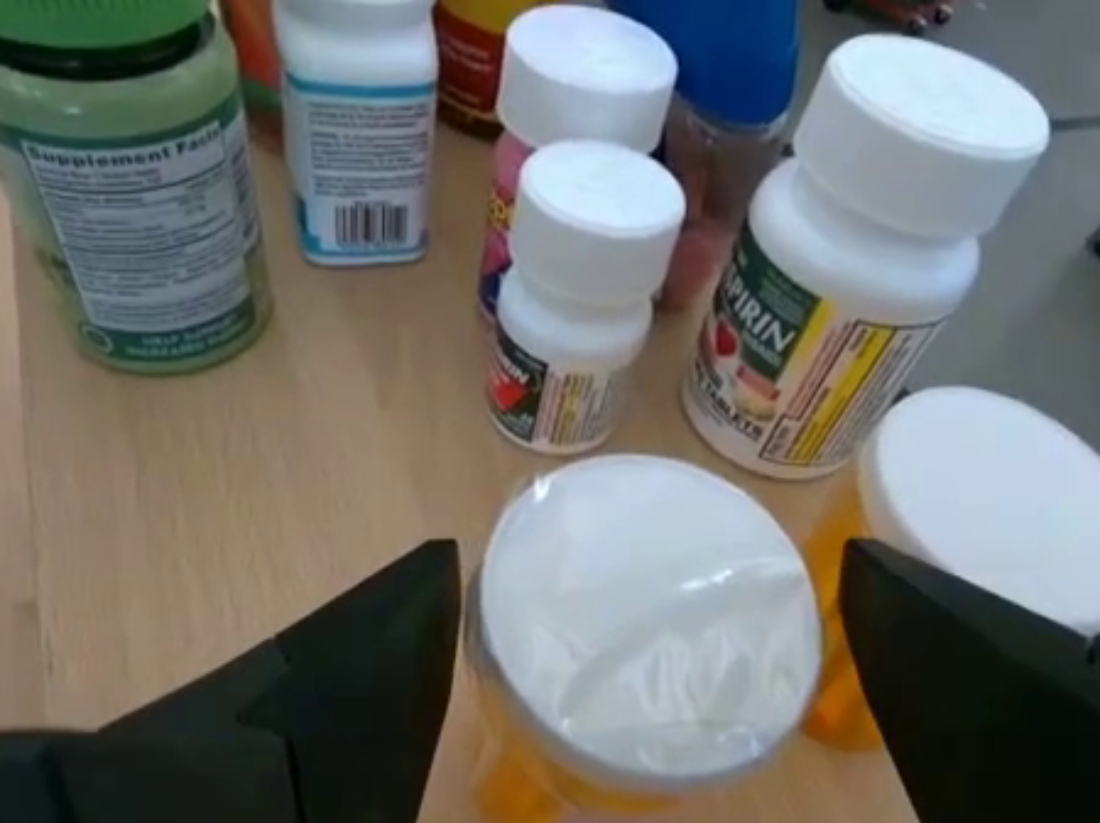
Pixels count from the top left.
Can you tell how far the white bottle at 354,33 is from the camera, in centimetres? 17.6 centimetres, roughly.
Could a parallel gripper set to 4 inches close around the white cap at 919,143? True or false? True.
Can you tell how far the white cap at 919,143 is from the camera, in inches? Estimated at 5.2 inches.
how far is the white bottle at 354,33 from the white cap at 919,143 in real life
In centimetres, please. It comes to 12.3 centimetres.
